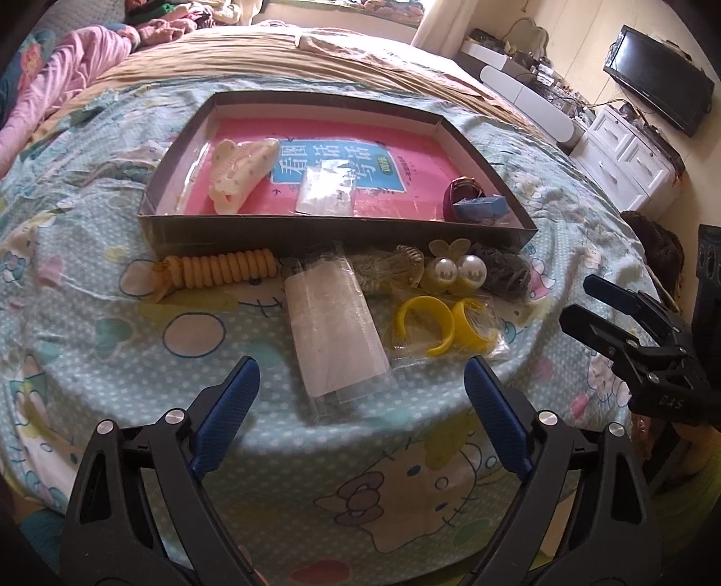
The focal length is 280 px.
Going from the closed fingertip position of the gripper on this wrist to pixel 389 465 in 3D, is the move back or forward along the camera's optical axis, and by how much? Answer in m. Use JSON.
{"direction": "back", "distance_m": 0.019}

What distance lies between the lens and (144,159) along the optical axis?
18.8 cm

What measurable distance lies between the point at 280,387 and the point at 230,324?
0.142 feet

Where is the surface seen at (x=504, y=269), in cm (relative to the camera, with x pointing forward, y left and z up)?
(19.0, -11.0, 1.4)

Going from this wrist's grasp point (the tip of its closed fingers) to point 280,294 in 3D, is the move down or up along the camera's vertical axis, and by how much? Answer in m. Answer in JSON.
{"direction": "up", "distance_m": 0.031}

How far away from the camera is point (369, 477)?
10.8 centimetres

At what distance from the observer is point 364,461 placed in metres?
0.104

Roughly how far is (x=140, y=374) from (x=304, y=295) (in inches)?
3.95

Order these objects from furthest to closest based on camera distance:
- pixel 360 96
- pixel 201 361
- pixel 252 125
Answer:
pixel 360 96 > pixel 252 125 > pixel 201 361

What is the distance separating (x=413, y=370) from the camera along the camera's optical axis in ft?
0.486

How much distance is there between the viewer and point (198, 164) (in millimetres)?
205

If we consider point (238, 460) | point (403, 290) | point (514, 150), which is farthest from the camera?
point (514, 150)

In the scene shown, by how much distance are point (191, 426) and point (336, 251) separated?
4.71 inches

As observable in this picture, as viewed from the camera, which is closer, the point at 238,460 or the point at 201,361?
the point at 238,460

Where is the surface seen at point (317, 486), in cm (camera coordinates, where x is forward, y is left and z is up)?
(9.7, 1.8, -8.6)

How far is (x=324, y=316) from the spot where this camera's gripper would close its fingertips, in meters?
0.027

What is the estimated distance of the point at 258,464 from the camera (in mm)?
90

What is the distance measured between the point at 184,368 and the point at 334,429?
0.263 ft

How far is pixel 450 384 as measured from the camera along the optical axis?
0.146 metres

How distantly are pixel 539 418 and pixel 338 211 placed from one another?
0.173m

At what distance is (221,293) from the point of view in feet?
0.475

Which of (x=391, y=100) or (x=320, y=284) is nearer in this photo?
(x=320, y=284)

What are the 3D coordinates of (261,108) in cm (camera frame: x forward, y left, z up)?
(26.4, 11.7, 21.1)

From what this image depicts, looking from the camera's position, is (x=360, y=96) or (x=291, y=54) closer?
(x=360, y=96)

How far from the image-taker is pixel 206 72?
377 mm

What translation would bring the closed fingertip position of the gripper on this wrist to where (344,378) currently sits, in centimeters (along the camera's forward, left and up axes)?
(-1.4, 0.7, -0.5)

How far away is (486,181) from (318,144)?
0.183 metres
